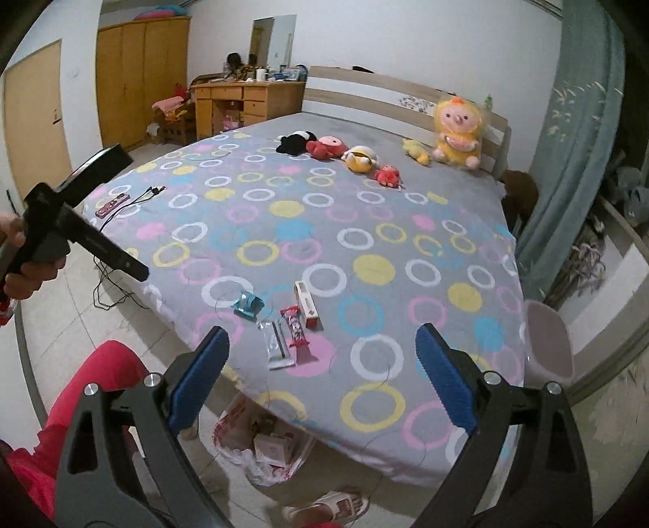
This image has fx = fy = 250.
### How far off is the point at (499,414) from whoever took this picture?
Approx. 5.3 centimeters

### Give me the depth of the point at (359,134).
Approx. 166.2 centimeters

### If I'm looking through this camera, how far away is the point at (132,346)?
Approx. 77.3 centimeters

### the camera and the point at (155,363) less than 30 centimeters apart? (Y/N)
N

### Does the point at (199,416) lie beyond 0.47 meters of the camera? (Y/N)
Y

